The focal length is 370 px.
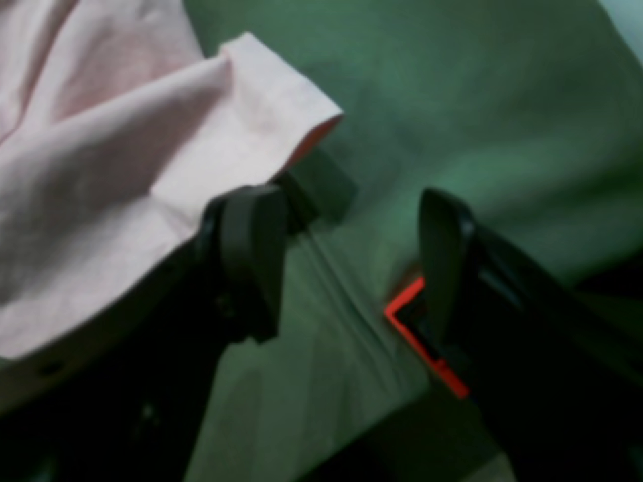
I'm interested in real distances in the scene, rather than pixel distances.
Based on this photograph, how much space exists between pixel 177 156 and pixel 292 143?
0.069 metres

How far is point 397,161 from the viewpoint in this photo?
0.174 metres

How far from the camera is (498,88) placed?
0.555ft

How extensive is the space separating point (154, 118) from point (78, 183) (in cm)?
4.7

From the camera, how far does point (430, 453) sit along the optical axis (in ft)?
0.545

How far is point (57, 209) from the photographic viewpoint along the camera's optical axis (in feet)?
0.603

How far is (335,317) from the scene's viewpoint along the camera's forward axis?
17.4cm

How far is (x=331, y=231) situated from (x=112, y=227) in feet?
0.359

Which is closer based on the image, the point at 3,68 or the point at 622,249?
the point at 622,249

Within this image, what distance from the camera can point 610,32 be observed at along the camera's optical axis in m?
0.163

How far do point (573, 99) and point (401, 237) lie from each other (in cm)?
10.4

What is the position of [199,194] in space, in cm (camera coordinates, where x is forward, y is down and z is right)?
(17.5, -2.2, -5.6)

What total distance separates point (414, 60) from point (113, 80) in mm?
153

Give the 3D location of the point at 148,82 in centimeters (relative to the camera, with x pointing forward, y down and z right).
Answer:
(19.4, -8.1, -8.7)

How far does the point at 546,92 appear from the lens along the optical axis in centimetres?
16.5

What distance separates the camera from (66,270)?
19.2 centimetres

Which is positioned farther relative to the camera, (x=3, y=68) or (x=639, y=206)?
(x=3, y=68)

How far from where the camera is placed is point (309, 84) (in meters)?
0.153

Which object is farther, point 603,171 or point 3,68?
point 3,68

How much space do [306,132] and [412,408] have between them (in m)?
0.132

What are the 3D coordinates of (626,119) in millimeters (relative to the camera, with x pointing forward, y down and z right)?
(158, -56, 141)
